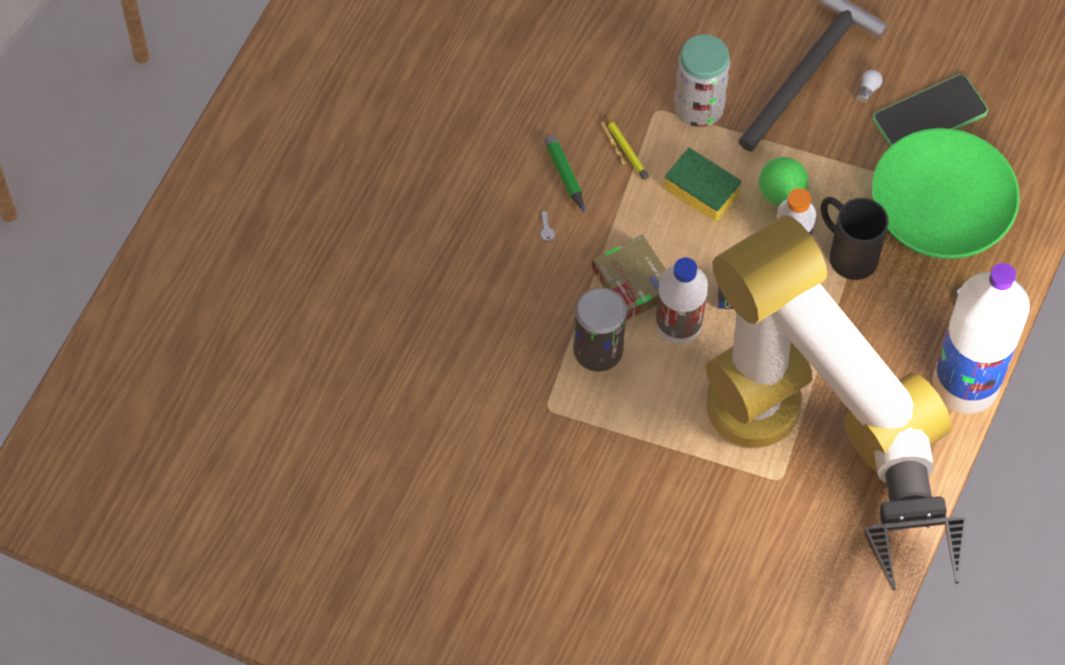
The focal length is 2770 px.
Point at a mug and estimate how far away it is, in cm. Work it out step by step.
Location: (855, 236)
Edge pixels: (854, 199), (854, 279)
Apparent size = 279 − 199 = 80 px
Real size ≈ 11.2 cm
Depth = focal length × real size ÷ apparent size = 2770 × 11.2 ÷ 80 = 387.8 cm
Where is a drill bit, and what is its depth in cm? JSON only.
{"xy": [612, 142], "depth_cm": 377.7}
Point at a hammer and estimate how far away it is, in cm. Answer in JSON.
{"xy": [812, 63], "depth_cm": 381.0}
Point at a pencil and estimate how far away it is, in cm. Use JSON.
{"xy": [626, 149], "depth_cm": 376.5}
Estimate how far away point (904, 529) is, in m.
3.450
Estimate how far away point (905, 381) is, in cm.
352.1
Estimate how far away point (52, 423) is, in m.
3.592
